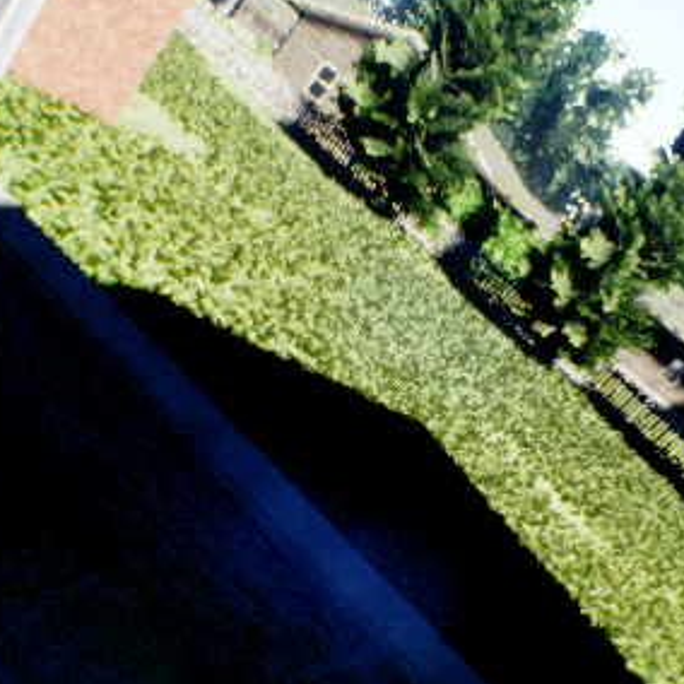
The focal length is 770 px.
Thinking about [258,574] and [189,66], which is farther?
[189,66]

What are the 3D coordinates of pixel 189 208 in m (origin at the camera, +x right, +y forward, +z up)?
(-1.85, 9.90, 1.59)

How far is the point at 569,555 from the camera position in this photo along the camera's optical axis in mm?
8672

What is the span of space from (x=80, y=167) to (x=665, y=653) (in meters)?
8.22

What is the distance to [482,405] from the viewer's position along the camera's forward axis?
40.4ft

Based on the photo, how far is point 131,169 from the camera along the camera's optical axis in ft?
32.2

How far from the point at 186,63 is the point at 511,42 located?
9.19m

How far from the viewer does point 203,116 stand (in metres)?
16.8

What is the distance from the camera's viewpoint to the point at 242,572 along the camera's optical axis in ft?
11.1

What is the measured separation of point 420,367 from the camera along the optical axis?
11.5 metres

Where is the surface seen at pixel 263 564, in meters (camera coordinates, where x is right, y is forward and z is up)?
(-0.34, 3.33, -0.99)

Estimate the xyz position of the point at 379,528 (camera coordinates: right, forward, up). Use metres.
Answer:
(0.30, 5.84, -1.46)

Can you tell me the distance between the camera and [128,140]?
10831mm

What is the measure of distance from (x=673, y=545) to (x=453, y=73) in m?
16.3

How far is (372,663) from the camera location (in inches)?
123

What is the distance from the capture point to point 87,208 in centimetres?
765

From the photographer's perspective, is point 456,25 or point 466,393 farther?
point 456,25

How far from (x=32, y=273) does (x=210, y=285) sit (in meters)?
4.22

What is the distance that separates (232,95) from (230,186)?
39.1 feet

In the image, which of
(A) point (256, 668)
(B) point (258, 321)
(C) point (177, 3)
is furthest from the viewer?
(C) point (177, 3)

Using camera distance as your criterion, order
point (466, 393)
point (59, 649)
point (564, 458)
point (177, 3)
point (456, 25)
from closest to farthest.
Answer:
point (59, 649) → point (177, 3) → point (466, 393) → point (564, 458) → point (456, 25)

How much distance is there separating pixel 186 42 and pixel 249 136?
10.2 m
